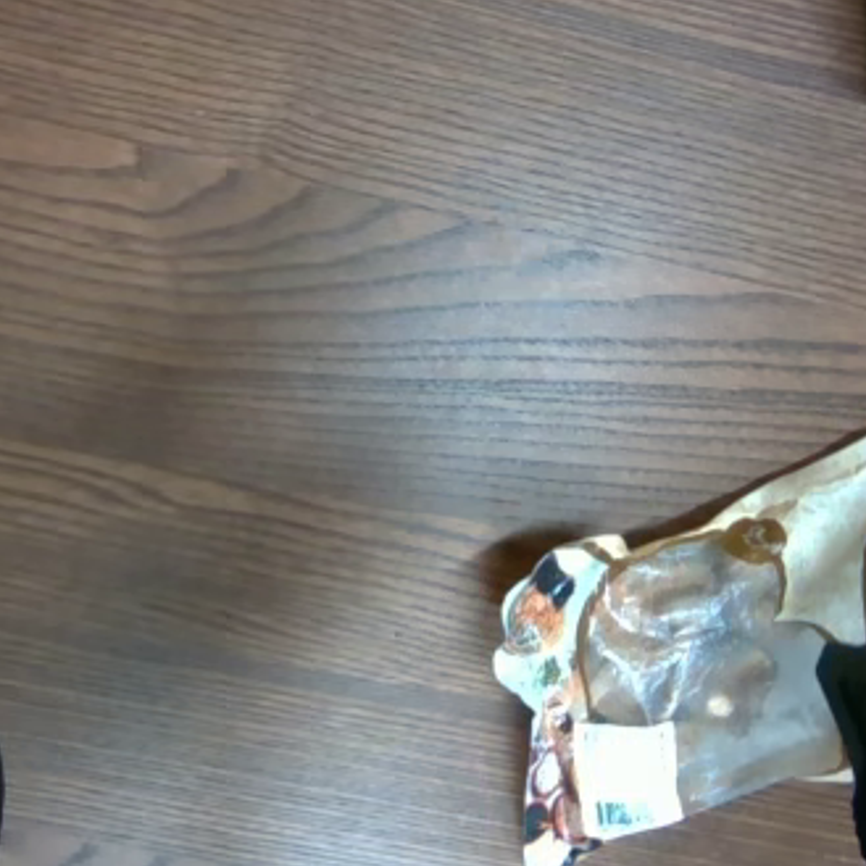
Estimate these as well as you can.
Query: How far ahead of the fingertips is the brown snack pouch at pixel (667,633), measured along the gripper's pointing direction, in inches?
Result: 7.7 inches
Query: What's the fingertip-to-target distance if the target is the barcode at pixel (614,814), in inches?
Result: 10.8 inches
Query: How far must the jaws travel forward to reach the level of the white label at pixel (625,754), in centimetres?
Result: 17.8 centimetres
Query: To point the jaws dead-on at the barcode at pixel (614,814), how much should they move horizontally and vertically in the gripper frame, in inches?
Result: right: 3.3 inches, down: 7.8 inches
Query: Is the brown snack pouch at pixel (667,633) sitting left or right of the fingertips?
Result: right
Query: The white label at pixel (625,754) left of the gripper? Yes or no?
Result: no
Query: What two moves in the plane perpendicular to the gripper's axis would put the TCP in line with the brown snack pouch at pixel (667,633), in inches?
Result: right: 4.1 inches, down: 5.2 inches
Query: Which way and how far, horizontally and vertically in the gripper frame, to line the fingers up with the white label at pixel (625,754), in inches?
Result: right: 3.5 inches, down: 6.9 inches
